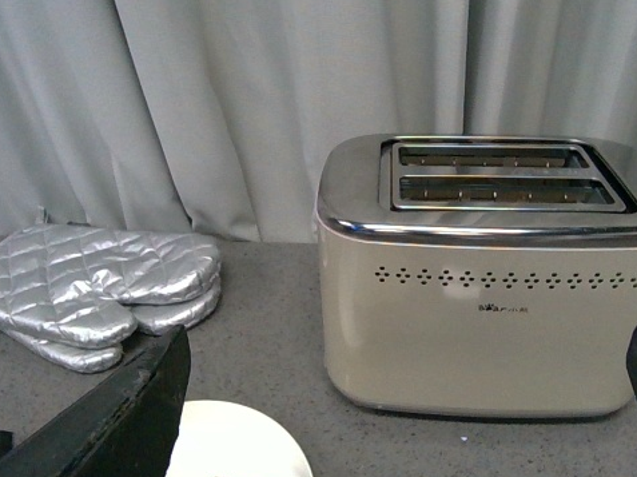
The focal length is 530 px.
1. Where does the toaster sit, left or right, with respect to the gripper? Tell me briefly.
To line up with the toaster, the gripper must shift right.
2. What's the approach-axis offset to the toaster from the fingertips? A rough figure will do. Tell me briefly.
The approach depth from the fingertips to the toaster is about 19 cm.
